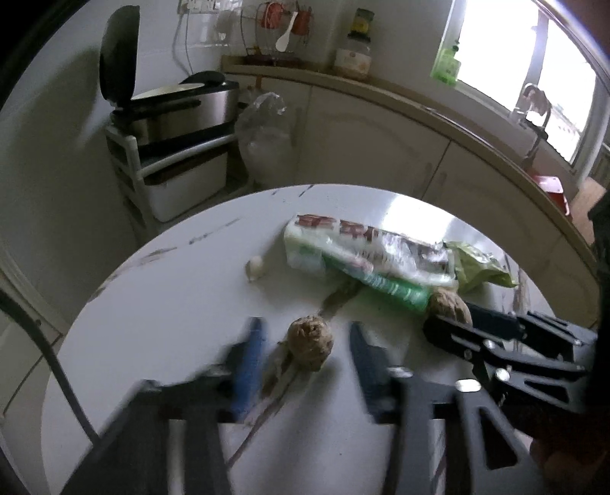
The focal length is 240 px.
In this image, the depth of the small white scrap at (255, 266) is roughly 0.18 metres.
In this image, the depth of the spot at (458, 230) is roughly 0.28 metres.
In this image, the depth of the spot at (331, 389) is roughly 0.13 metres.
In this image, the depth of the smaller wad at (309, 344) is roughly 0.12 metres.
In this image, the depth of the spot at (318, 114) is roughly 0.64 metres.
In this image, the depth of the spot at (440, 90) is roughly 0.76 metres.
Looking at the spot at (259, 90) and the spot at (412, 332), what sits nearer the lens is the spot at (412, 332).
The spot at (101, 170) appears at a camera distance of 0.55 metres.
